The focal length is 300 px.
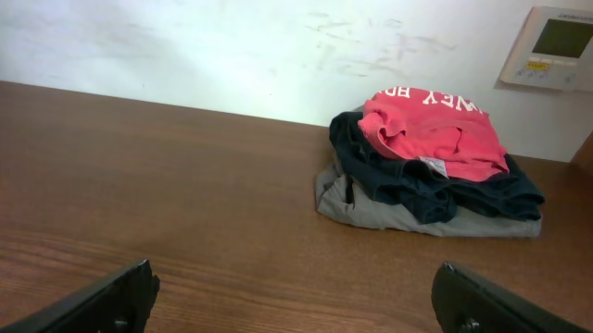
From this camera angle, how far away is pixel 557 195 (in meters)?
0.49

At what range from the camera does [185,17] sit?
0.54 metres

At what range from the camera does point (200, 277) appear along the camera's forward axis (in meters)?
0.28

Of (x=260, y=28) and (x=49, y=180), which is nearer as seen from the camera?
(x=49, y=180)

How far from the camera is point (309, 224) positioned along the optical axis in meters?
0.36

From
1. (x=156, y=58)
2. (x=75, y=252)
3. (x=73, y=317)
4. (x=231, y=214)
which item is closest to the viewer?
(x=73, y=317)

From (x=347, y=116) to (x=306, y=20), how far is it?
191 millimetres

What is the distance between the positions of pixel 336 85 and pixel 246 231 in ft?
1.17

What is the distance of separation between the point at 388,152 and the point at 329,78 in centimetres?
26.0

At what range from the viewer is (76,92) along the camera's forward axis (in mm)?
631

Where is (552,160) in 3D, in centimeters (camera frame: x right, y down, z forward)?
(53.2, -1.1, 61.2)

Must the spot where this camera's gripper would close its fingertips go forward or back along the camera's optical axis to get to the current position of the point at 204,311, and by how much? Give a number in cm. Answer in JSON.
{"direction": "forward", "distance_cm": 16.2}

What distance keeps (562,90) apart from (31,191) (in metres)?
0.83

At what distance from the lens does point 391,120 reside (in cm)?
38.8

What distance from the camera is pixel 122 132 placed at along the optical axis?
50.3 centimetres

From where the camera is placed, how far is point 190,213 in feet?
1.17

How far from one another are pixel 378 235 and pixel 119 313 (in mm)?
323

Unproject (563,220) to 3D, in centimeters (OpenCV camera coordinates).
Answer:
(39.3, 8.0, 43.3)

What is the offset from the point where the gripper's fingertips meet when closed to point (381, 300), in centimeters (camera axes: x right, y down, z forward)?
(8.4, 9.4, 19.1)

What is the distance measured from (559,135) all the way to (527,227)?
348 mm

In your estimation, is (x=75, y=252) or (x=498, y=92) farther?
(x=498, y=92)

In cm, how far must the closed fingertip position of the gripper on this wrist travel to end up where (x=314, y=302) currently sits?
20.3

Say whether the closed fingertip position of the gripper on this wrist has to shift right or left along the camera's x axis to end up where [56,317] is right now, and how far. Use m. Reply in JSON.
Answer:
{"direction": "left", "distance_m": 0.046}

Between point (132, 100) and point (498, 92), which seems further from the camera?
point (132, 100)

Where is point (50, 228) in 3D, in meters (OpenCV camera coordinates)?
(-0.258, 0.066, 0.315)

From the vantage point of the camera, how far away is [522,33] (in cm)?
49.9

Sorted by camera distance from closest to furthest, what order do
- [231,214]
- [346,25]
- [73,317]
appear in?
1. [73,317]
2. [231,214]
3. [346,25]
